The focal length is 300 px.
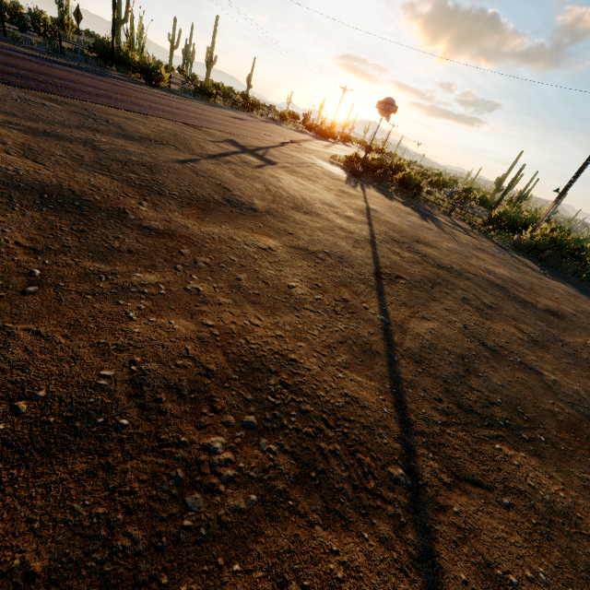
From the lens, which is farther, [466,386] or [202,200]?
[202,200]

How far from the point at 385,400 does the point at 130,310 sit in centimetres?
287

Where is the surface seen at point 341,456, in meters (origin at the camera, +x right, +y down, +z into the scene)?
(0.40, 1.38, 2.52)

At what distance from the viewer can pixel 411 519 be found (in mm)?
2285

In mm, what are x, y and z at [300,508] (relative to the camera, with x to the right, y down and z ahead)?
(42, 1513, 2092)

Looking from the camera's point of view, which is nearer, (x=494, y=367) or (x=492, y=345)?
(x=494, y=367)

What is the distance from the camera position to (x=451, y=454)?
2951 mm

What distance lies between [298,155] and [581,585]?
58.7ft

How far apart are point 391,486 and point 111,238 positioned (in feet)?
13.9

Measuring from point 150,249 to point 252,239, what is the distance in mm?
1880

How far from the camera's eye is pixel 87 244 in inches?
141

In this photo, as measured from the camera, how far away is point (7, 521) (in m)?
1.54

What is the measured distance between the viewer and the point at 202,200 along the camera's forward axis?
6016 millimetres

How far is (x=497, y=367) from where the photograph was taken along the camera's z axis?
15.6ft

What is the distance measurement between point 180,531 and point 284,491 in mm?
715

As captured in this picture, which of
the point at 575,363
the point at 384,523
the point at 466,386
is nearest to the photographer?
the point at 384,523

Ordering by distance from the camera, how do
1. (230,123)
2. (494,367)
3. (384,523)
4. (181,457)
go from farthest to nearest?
(230,123), (494,367), (384,523), (181,457)

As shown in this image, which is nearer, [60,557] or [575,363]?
[60,557]

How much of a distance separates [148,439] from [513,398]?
4.62 m

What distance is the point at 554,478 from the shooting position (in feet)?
10.4

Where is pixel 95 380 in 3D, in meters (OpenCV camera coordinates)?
(-1.53, 0.66, 2.27)

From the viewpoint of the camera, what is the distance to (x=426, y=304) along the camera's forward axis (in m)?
5.83

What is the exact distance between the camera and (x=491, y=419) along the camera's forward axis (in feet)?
11.9
